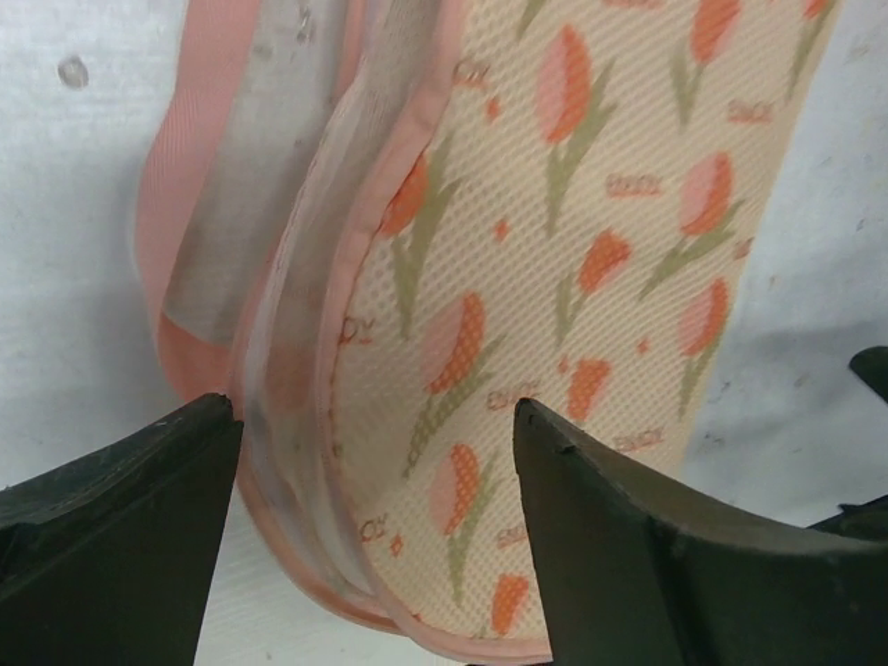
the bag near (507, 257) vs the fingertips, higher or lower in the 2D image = Higher
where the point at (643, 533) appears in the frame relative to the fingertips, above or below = Below
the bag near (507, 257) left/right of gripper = Right
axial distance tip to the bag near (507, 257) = 2 inches
